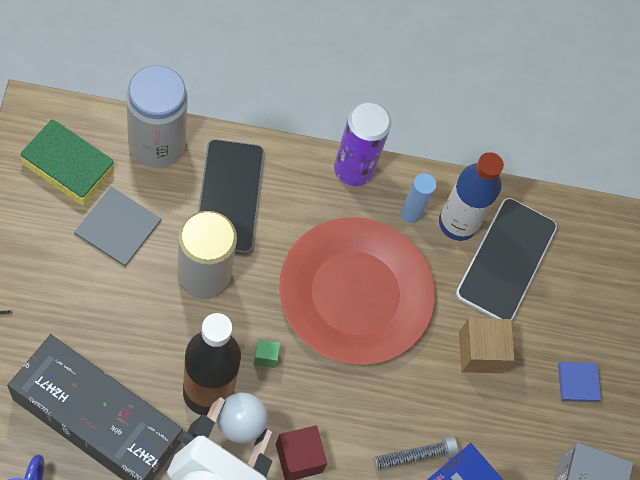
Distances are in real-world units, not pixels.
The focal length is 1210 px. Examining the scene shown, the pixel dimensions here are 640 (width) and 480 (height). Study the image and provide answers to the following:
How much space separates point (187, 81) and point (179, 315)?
127.9cm

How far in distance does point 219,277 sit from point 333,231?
177mm

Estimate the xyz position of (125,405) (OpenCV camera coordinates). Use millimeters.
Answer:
(-216, 184, 1350)

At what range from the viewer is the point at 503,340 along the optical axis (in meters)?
1.45

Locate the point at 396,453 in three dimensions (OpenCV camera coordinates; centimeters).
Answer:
(8.9, 24.9, 141.3)

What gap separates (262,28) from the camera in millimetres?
2738

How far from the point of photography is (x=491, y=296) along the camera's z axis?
151.7 cm

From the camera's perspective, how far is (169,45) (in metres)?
2.69

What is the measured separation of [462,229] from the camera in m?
1.52

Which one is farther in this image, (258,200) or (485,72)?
(485,72)

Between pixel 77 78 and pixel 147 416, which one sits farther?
pixel 77 78

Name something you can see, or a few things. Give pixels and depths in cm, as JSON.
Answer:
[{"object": "phone", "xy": [506, 260], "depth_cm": 153.9}, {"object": "can", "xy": [206, 254], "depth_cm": 136.9}]

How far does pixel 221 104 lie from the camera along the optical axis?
104.26 inches

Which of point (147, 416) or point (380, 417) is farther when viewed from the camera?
point (380, 417)

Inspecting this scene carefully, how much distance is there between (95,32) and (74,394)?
149.1cm

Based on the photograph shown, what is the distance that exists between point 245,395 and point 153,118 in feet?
1.17

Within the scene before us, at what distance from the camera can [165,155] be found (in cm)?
150.7

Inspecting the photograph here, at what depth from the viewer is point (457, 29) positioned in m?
2.80
